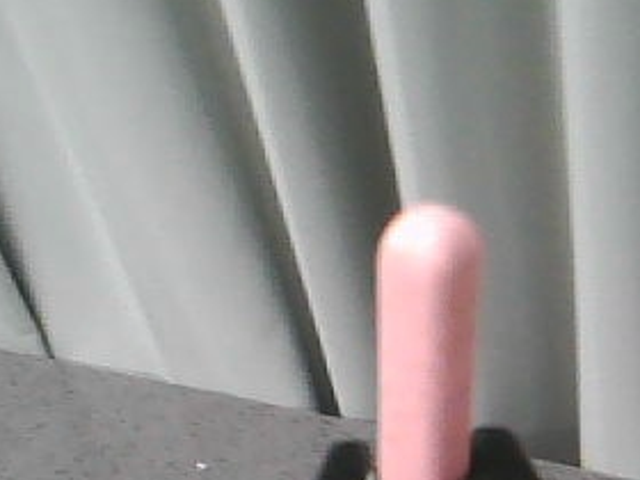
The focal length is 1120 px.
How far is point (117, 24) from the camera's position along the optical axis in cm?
56.7

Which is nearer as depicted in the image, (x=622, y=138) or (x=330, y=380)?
(x=622, y=138)

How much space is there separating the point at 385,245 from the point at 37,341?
703mm

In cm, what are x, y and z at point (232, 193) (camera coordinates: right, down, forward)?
(-4.8, -2.6, 62.0)

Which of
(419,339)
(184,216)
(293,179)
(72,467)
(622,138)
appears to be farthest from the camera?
(72,467)

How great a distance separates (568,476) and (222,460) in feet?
0.638

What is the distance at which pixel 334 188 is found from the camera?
0.591 meters

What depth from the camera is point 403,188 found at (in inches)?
22.10

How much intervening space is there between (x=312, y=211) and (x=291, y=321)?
0.095m

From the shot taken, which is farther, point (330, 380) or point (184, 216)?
point (330, 380)

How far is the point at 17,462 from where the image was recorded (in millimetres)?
681

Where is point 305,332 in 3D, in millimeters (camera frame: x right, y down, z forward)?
(-9, 55, 671)

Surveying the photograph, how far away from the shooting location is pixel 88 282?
71.3cm

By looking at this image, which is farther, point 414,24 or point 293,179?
point 293,179

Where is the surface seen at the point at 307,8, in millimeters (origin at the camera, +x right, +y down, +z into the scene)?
(-6, -111, 539)

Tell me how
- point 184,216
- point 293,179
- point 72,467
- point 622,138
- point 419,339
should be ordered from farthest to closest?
point 72,467 → point 184,216 → point 293,179 → point 622,138 → point 419,339

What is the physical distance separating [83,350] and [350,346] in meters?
0.204

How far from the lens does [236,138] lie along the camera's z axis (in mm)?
611

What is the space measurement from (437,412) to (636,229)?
43.2 centimetres

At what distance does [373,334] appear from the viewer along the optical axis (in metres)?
0.641

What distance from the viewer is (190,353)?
68.9 centimetres

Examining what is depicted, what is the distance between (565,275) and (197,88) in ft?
0.706

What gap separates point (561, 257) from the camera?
1.886 feet
